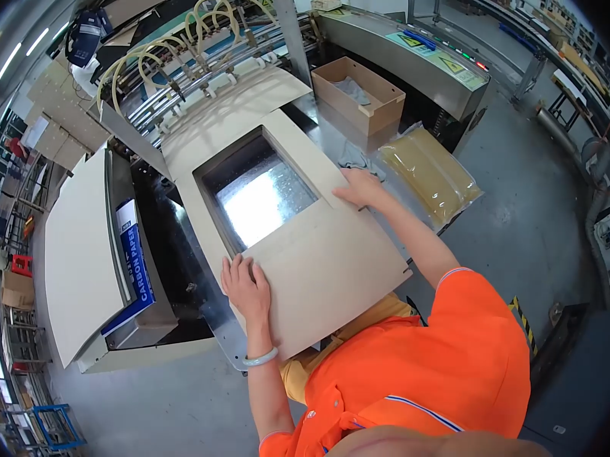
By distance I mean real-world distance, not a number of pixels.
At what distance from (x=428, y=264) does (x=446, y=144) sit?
48.3cm

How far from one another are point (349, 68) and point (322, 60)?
0.16m

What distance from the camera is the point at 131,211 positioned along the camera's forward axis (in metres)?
0.41

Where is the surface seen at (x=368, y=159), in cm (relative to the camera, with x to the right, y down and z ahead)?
(17.1, -18.3, 59.2)

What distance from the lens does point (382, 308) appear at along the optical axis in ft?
1.70

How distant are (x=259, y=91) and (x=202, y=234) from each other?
45.9 cm

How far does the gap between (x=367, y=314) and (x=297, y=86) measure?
656 mm

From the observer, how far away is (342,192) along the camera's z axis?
48.2 cm

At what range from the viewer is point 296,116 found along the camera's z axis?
73.2 centimetres

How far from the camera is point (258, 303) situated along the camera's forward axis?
0.42 metres

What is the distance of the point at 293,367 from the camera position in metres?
0.52

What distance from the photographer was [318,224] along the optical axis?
494mm

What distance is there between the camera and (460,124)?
1.804 ft

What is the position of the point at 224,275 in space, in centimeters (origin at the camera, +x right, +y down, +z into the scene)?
(-16.9, 9.9, 46.6)

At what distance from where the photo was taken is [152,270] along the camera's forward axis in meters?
0.46

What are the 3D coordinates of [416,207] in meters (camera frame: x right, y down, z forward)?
(0.287, -0.055, 0.553)
